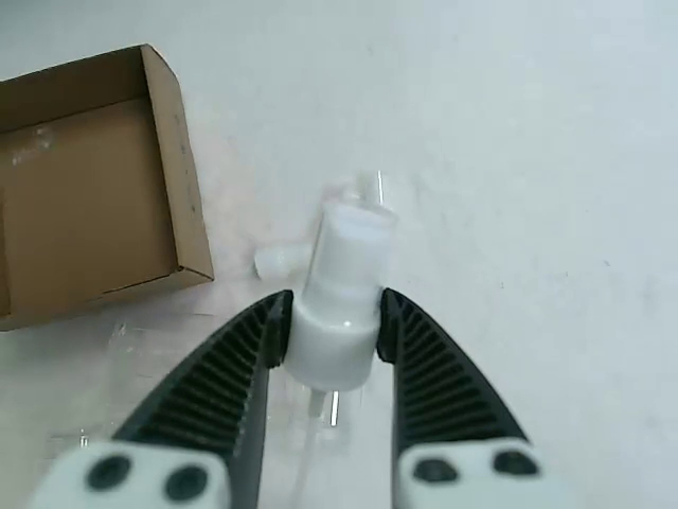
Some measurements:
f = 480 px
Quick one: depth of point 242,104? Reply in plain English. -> The camera is separated from point 242,104 by 36.7 cm.
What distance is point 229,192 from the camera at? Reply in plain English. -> From the viewpoint of this photo, point 229,192 is 35.2 cm away.
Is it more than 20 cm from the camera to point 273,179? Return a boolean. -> true
